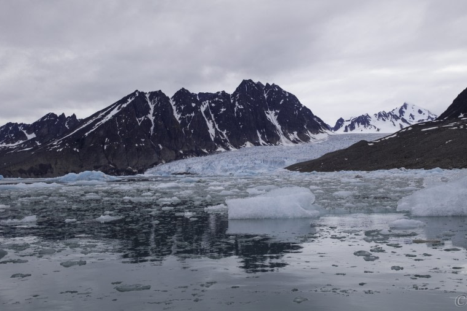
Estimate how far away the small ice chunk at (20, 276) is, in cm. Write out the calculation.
Endpoints: (11, 275), (31, 275)
Real size ≈ 36.3 cm
Size in the image = 31 - 11 = 20 px
Focal length ≈ 370 px
Depth = focal length * real size / size in the image = 370 * 36.3 / 20 = 671.5 cm
